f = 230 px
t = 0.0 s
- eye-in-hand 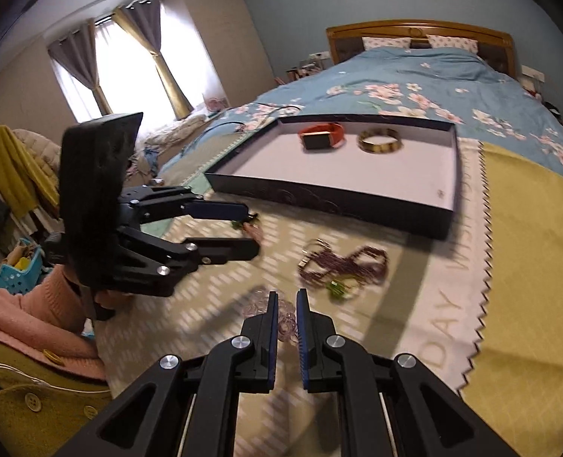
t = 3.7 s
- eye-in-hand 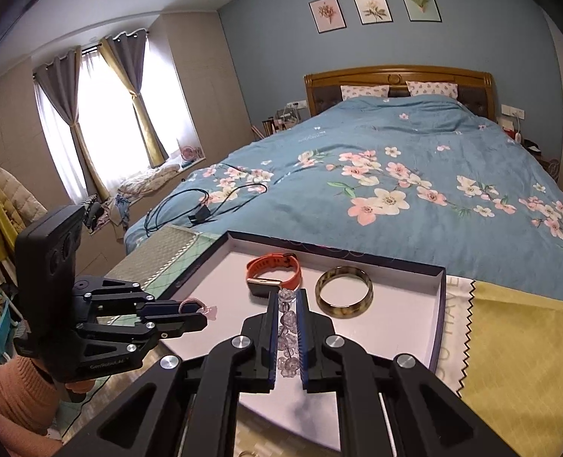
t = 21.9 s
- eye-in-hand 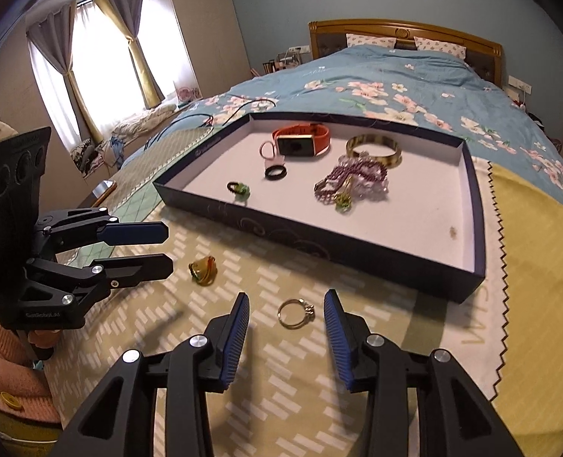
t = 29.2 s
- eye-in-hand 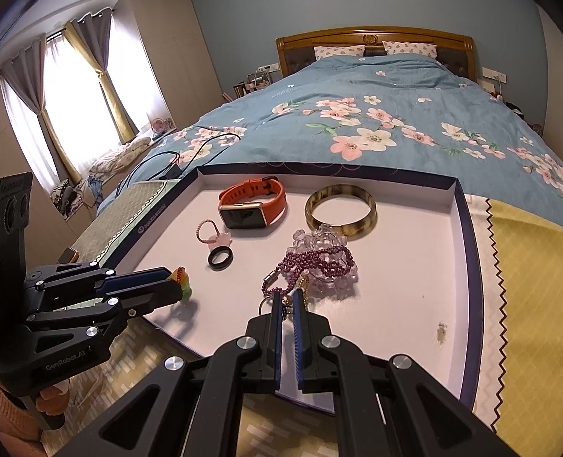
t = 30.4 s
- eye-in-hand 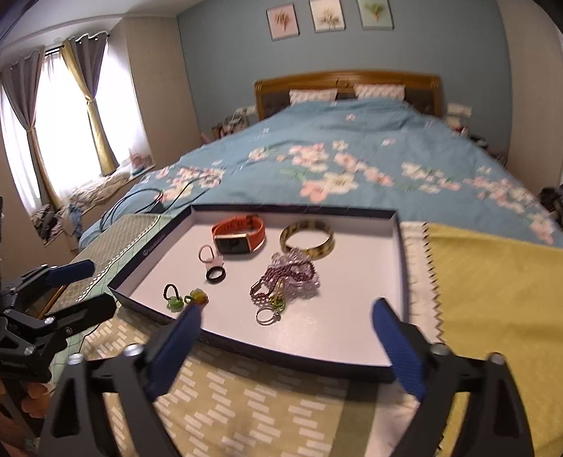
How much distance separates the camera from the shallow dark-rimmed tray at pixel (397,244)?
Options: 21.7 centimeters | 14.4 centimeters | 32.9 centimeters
21.7 centimeters
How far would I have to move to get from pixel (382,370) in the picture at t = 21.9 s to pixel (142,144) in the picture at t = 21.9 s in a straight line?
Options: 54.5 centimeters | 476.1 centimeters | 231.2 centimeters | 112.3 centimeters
231.2 centimeters
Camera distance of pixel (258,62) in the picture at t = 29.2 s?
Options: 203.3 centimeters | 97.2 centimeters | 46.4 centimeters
203.3 centimeters
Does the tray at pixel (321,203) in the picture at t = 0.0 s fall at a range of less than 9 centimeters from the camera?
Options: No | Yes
No
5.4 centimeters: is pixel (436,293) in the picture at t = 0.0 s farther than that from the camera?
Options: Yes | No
Yes
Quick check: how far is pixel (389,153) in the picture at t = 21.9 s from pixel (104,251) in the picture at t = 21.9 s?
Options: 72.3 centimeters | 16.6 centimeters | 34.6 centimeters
34.6 centimeters
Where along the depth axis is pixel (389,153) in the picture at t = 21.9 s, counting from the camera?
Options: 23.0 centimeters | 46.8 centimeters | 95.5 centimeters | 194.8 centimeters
23.0 centimeters
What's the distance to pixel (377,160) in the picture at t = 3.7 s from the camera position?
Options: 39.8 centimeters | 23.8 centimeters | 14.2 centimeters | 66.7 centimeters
66.7 centimeters
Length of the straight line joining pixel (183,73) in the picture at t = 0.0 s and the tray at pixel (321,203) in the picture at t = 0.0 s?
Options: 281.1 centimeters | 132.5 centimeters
281.1 centimeters
